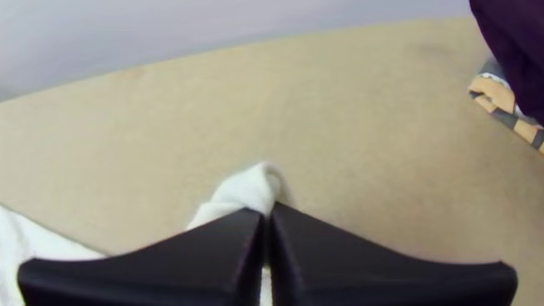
Point (421, 35) is how far from the camera in cm?
Answer:
Roughly 27.2 centimeters from the viewpoint.
Judging from the image, how far is point (48, 112) from point (490, 145) in cm?
Answer:
It comes to 47.1 centimeters.
What depth does the camera see point (299, 82) at in cm?
Answer:
Roughly 28.4 centimeters.
Checking: how far is point (490, 145) from my camera right now in cm?
Answer:
20.3 centimeters, roughly.
Could you estimate how far point (443, 258) is from the camera in cm?
Answer:
Its depth is about 17.9 centimeters.
distance camera point (367, 108)
(in cm)
Answer:
Maybe 25.0 centimeters.
Along the viewing direction, how far away is point (200, 169) in cm?
Answer:
Looks like 26.6 centimeters.
